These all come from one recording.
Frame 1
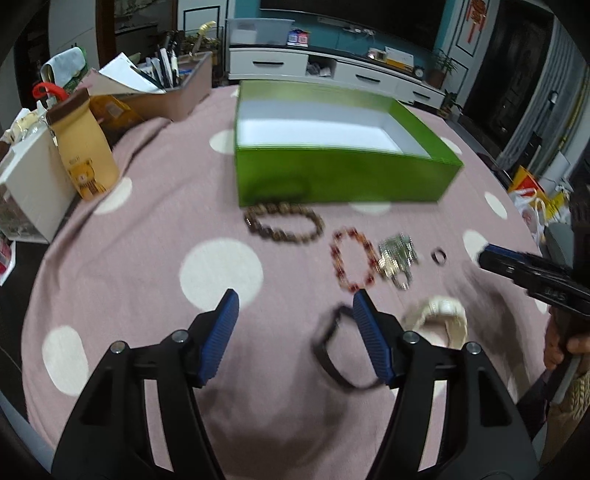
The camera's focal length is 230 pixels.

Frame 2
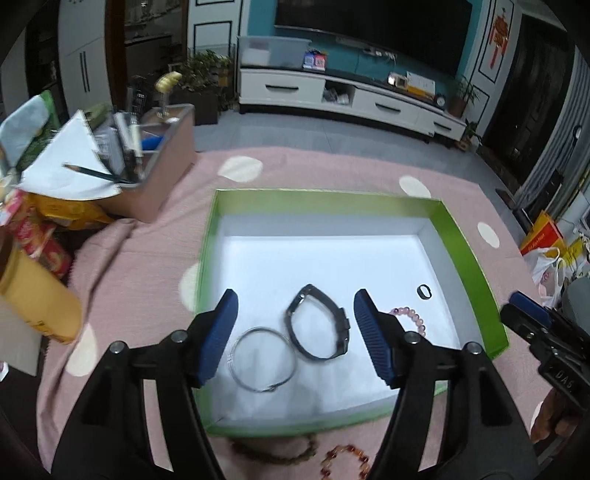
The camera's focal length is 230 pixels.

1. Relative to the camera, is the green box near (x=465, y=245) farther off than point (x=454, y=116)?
No
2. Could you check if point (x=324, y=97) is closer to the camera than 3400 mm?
Yes
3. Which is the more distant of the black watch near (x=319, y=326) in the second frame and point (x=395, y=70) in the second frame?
Point (x=395, y=70) in the second frame
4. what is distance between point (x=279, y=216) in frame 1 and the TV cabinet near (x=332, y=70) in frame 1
1860 mm
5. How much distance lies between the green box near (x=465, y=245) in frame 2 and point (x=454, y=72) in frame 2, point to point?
2266 mm
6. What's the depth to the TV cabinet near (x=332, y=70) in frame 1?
1493 mm
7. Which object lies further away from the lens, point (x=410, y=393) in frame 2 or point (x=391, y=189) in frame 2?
Point (x=391, y=189) in frame 2
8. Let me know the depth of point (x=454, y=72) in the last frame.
1294 mm
